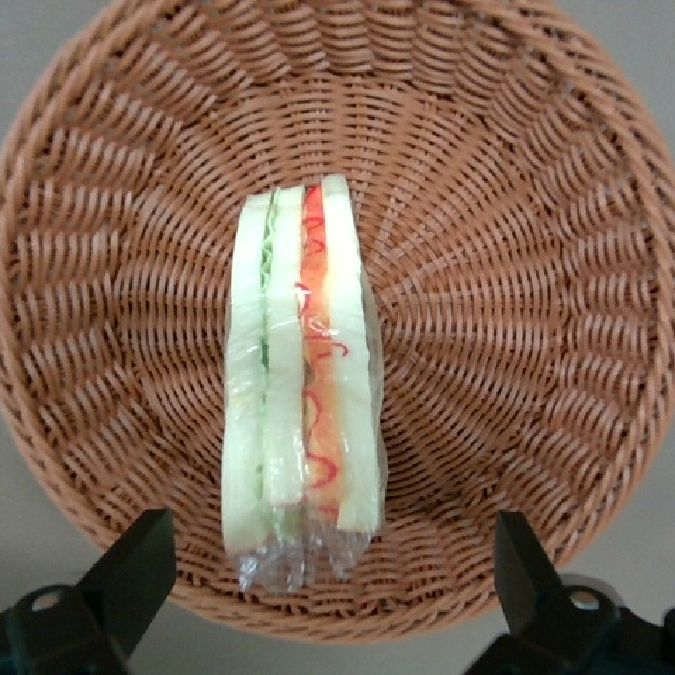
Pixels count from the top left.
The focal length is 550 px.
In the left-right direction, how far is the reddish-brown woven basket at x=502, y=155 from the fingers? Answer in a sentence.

Lining my fingers up with the reddish-brown woven basket takes a sideways move of 7.0 cm right.

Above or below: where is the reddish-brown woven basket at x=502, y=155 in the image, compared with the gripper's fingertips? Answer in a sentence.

In the image, the reddish-brown woven basket at x=502, y=155 is above the gripper's fingertips.

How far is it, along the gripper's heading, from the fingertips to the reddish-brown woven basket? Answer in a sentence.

The forward distance from the fingertips along the tool axis to the reddish-brown woven basket is 11.1 cm.

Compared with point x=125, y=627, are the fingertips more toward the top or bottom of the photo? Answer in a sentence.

The fingertips are closer to the top edge than point x=125, y=627.

